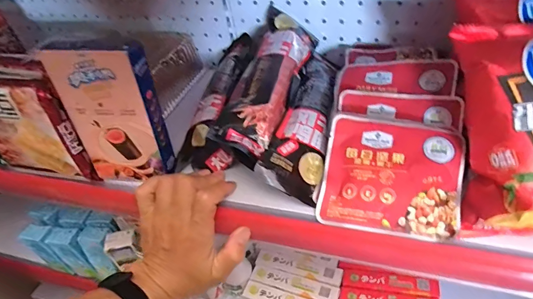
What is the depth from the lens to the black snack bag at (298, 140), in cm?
42.9
